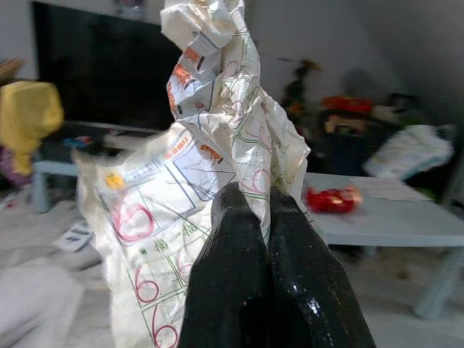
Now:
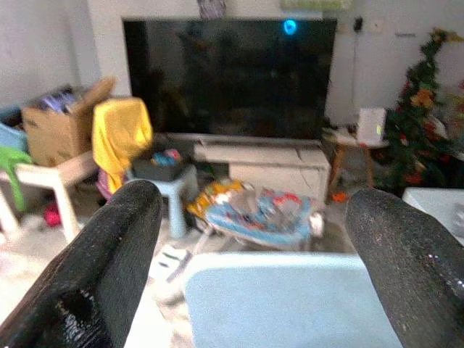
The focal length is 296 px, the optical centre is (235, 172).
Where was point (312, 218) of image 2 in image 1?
hidden
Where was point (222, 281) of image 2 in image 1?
hidden
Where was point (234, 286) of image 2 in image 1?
hidden
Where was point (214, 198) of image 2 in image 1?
hidden
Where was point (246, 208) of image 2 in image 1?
hidden
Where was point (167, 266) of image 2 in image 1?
[76, 240]
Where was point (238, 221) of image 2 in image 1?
hidden
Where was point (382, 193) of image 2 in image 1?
on the gripper
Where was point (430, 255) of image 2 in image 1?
on the gripper
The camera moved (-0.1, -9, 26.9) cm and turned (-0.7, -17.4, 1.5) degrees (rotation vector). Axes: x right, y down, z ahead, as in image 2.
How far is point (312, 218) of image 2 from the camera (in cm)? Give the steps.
Same point in image 1: hidden, so can't triangulate
Depth by eye ≈ 104.7 cm
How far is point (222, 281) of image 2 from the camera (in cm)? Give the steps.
Same point in image 1: hidden, so can't triangulate
Depth by eye ≈ 39.9 cm
